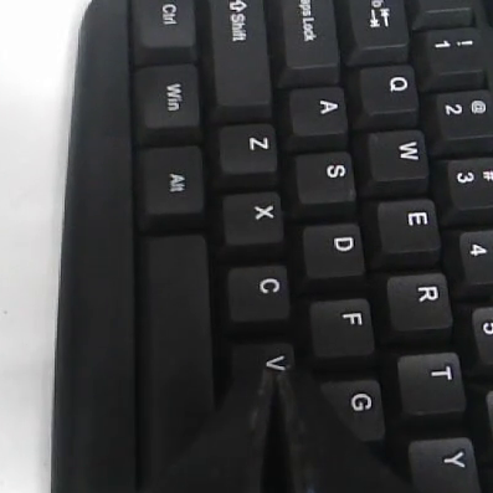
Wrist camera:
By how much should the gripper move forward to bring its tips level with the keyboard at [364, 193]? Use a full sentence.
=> Only counting the approach direction, the keyboard at [364, 193] is forward of the fingertip plane by 52 millimetres.
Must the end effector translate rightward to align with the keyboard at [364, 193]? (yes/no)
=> yes
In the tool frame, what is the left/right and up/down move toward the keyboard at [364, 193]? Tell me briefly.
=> It's 24 millimetres to the right and 38 millimetres up.
